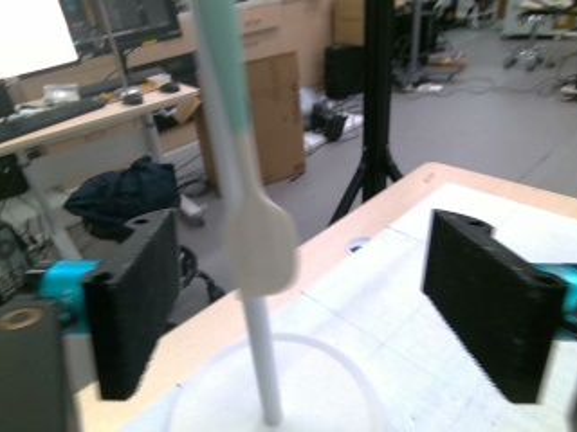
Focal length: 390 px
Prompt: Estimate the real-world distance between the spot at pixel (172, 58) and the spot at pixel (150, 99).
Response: 109.6 cm

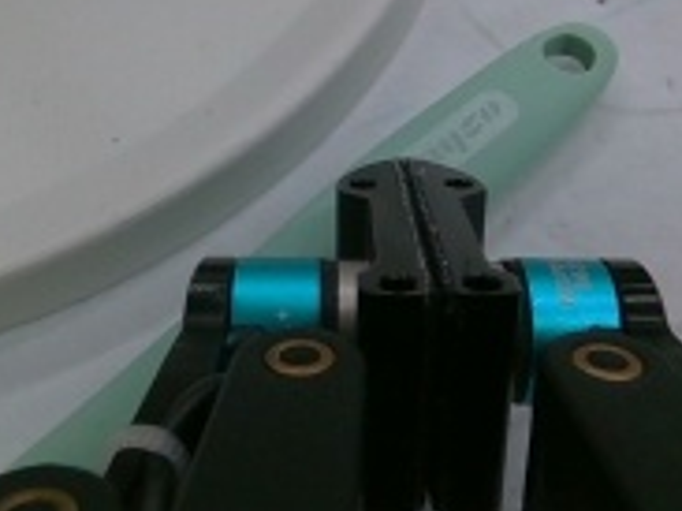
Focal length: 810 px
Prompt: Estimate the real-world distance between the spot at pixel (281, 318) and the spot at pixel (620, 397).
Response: 3.1 cm

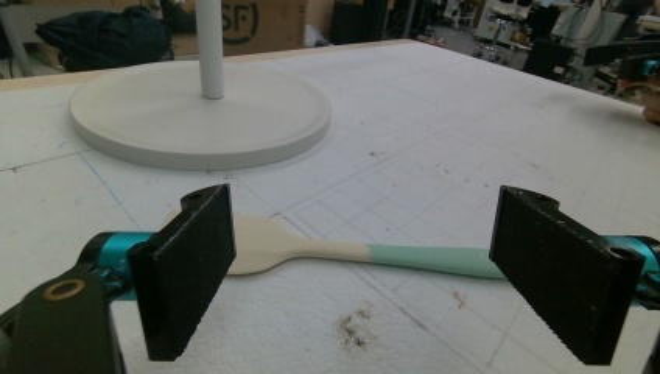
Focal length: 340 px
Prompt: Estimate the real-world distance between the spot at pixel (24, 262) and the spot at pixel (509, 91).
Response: 55.3 cm

